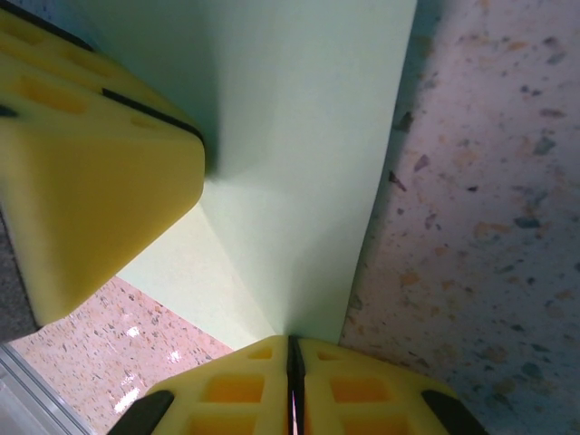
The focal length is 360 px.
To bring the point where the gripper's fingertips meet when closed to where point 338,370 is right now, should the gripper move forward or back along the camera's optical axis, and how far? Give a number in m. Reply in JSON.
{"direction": "back", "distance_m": 0.023}

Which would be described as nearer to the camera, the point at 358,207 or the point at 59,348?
the point at 358,207

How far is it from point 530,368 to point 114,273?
76mm

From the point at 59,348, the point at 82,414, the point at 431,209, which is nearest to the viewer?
the point at 431,209

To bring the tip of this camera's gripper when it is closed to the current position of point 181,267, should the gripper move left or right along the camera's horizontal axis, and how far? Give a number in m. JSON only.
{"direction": "left", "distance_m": 0.034}

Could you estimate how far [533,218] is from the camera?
0.05m

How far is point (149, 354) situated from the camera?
0.455ft

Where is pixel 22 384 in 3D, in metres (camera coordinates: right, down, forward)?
(-0.204, 0.124, 0.267)

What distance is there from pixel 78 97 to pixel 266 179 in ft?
0.12

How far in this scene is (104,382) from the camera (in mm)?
177

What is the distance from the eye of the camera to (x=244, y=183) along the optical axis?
81 mm

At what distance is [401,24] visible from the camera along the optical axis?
0.05m

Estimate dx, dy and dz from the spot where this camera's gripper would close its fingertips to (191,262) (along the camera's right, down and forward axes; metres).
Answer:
(-0.030, -0.023, 0.009)

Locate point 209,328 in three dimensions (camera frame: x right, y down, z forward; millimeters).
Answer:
(-25, 33, 110)

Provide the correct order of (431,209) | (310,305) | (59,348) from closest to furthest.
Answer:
(431,209)
(310,305)
(59,348)

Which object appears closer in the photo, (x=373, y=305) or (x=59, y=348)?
(x=373, y=305)

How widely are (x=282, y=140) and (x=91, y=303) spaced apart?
126 millimetres

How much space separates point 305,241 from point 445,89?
0.04m

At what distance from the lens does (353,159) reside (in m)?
0.07

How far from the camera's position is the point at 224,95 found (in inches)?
2.97

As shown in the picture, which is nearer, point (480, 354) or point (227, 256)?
point (480, 354)

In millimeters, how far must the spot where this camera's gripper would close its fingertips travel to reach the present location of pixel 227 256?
31

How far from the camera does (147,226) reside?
67 millimetres

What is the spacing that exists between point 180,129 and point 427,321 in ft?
0.21

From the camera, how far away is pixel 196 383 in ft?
0.21

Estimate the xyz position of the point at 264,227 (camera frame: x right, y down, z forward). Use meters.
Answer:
(-0.006, 0.002, 0.083)
